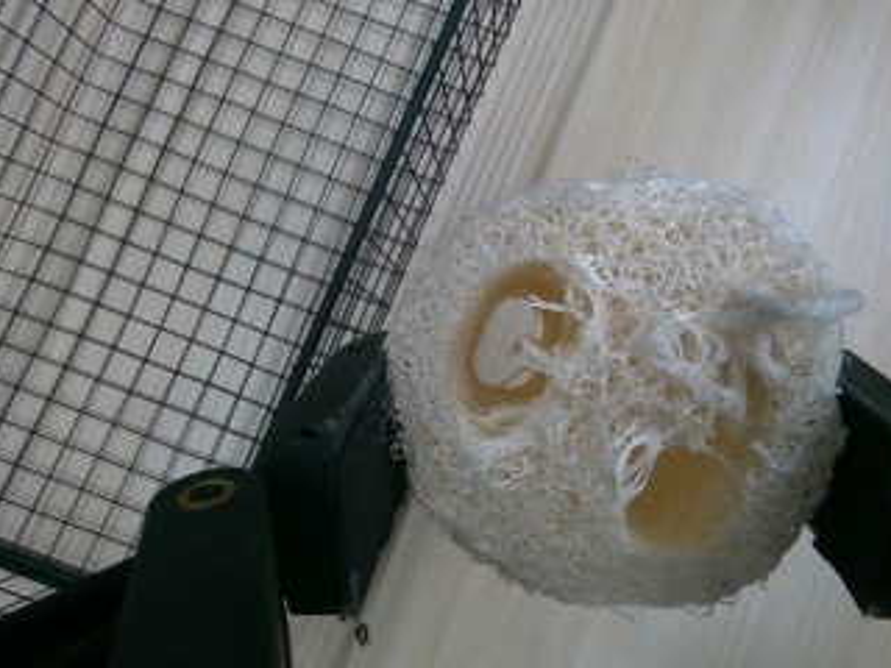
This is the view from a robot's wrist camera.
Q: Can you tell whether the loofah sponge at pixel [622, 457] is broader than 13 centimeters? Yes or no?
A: no
